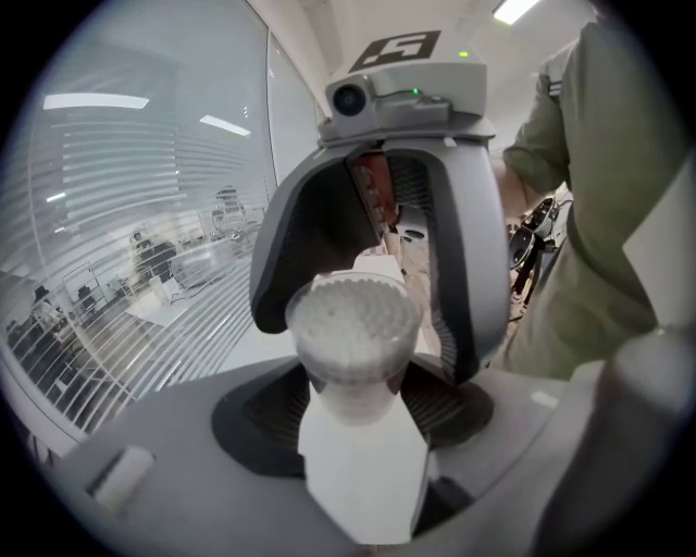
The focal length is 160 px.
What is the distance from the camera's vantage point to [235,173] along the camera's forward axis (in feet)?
1.588

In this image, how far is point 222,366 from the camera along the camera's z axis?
0.389 metres

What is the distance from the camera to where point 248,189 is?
0.568m

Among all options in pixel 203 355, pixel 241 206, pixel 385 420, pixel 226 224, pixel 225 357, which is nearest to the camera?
pixel 385 420

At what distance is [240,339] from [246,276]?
0.779 feet

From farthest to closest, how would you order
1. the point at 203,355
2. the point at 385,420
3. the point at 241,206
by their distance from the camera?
the point at 241,206 > the point at 203,355 > the point at 385,420

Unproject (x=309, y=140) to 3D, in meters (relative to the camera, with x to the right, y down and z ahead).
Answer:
(-0.346, -1.174, 1.152)

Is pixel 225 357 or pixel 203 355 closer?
pixel 203 355

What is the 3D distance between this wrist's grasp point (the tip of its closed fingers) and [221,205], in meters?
0.631

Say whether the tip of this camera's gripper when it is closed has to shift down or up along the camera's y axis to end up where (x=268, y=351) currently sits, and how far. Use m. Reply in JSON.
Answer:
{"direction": "down", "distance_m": 0.177}

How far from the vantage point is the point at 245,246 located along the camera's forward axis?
0.573 m

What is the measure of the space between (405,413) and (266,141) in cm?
114.0

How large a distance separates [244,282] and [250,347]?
24.7 cm

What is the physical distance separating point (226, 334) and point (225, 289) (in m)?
0.149

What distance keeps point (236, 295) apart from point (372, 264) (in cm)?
71.4

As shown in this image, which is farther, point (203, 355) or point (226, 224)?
point (226, 224)

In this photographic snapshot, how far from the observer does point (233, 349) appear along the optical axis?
0.448 meters

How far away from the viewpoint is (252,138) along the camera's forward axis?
53.0cm

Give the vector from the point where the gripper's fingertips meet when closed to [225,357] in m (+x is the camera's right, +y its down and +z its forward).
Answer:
(-0.401, 0.203, 0.306)

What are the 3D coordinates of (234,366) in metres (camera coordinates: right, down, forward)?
(-0.341, 0.265, 0.391)

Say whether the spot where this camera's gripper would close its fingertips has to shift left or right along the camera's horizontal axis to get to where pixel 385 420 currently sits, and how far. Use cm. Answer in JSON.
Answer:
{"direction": "right", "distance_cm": 6.4}

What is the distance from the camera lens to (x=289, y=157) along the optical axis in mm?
860

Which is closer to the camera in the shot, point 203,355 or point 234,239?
point 203,355

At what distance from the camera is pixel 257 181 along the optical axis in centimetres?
61.2

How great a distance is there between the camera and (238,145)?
1.529 ft

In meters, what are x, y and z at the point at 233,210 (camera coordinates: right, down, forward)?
(-0.425, -0.243, 0.502)

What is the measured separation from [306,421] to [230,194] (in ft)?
2.369
